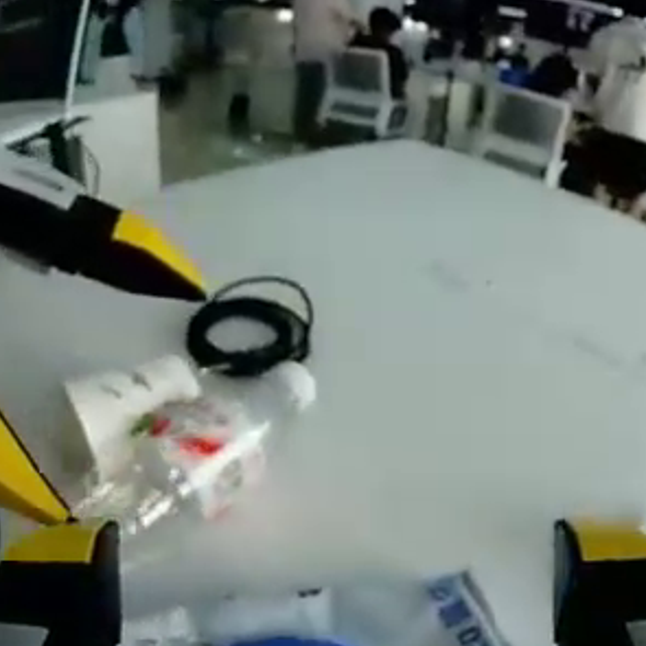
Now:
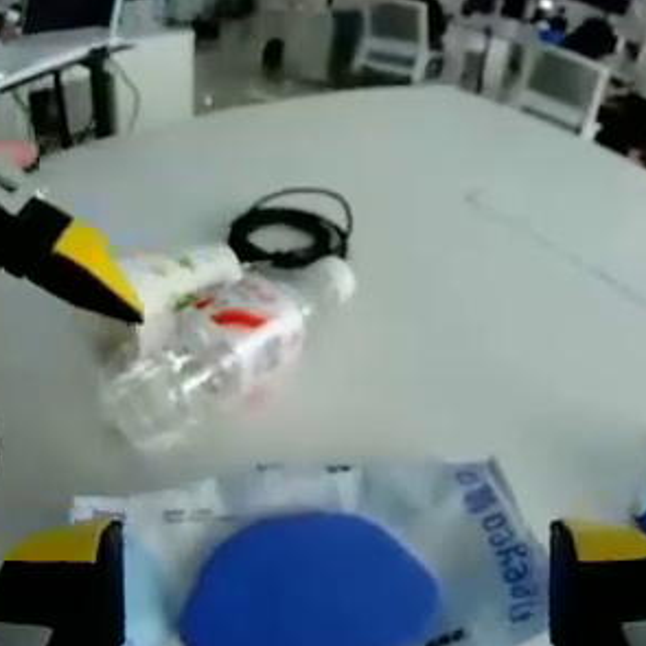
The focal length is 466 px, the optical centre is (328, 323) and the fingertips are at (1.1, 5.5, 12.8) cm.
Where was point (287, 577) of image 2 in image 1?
out of view
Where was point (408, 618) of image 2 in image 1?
out of view
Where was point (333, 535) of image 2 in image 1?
out of view
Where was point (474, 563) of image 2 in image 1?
out of view
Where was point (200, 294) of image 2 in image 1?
[157, 414]
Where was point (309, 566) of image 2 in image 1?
out of view
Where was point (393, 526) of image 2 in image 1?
out of view
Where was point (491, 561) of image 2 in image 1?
out of view
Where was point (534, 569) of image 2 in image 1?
out of view
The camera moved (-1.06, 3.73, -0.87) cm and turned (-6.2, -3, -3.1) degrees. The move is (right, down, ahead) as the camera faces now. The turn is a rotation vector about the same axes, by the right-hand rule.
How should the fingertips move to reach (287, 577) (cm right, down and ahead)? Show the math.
In image 1: out of view, so can't triangulate
Estimated depth ≈ 17.9 cm
Right of the camera ≈ -1.8 cm
Down from the camera ≈ 10.9 cm
From the fingertips = (right, down, depth) − fingertips = (-1.8, 10.9, 17.9) − (1.1, 5.5, 12.8) = (-2.9, 5.4, 5.1) cm
Between the fingers? no
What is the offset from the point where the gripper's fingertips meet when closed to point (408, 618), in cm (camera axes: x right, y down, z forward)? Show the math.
In image 1: out of view, so can't triangulate
Estimated depth ≈ 16.8 cm
Right of the camera ≈ 3.4 cm
Down from the camera ≈ 12.6 cm
From the fingertips = (right, down, depth) − fingertips = (3.4, 12.6, 16.8) − (1.1, 5.5, 12.8) = (2.3, 7.1, 4.0) cm
Between the fingers? no
